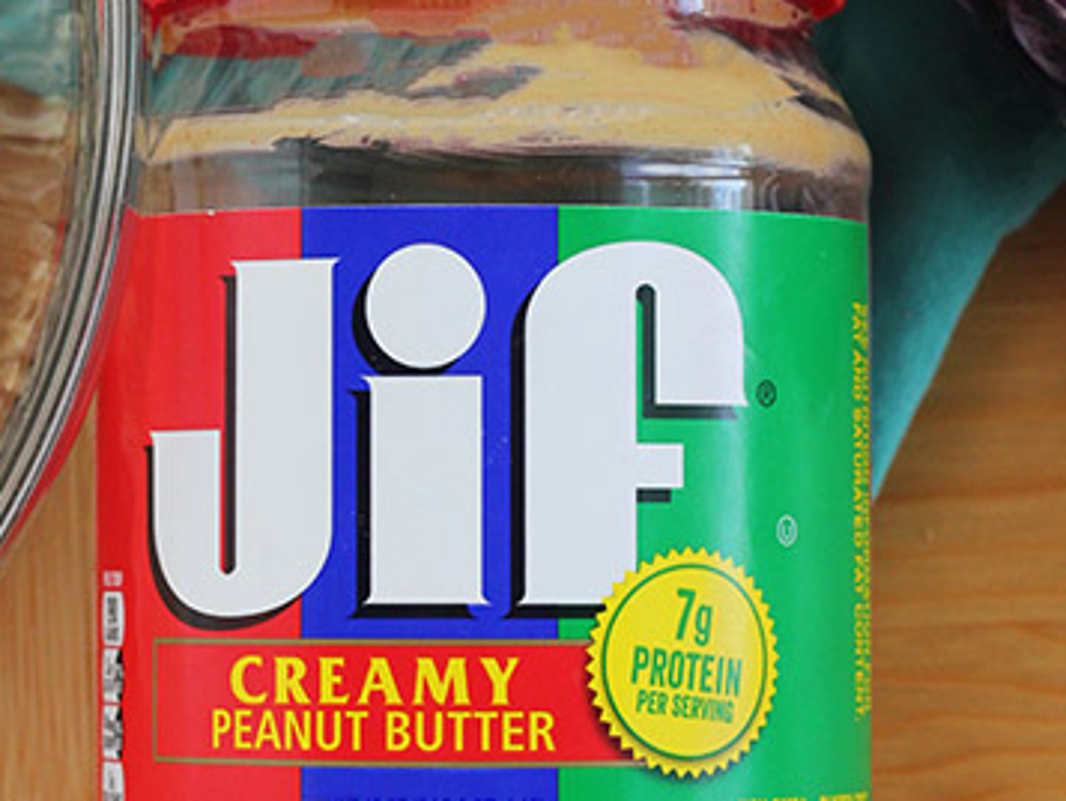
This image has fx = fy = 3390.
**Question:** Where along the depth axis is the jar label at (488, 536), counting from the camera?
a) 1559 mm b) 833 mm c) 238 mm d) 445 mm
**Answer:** d)

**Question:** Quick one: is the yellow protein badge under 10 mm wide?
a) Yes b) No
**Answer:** b)

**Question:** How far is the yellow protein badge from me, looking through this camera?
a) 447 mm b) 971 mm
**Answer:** a)

